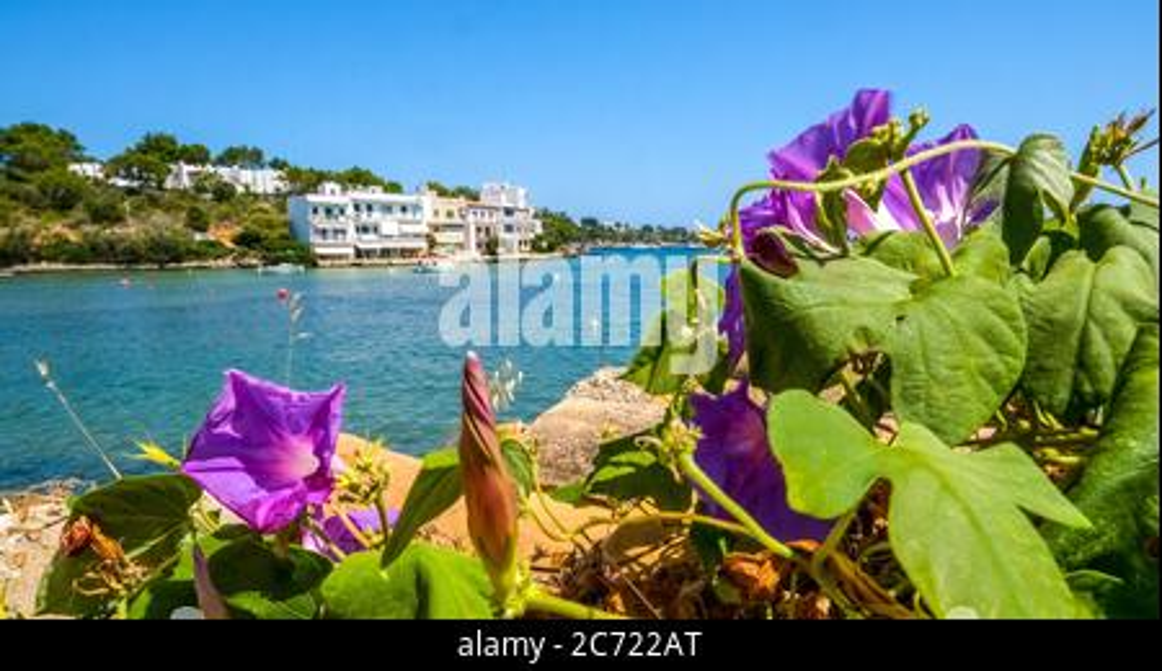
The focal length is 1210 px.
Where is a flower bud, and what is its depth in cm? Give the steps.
Location: (486, 483)
Endpoints: (471, 354), (504, 600)
Apparent size = sqrt((504 - 471)^2 + (600 - 354)^2) = 248 px
Real size: about 6.8 cm
Distance = focal length * real size / apparent size = 1210 * 6.8 / 248 = 33.2 cm
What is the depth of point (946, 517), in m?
0.315
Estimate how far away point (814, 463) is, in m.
0.330
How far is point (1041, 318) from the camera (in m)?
0.378
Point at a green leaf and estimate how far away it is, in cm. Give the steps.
Location: (933, 507)
Endpoints: (770, 416), (1078, 607)
Apparent size = sqrt((1078 - 770)^2 + (607 - 416)^2) = 362 px
Real size: about 9.5 cm
Distance = focal length * real size / apparent size = 1210 * 9.5 / 362 = 31.8 cm
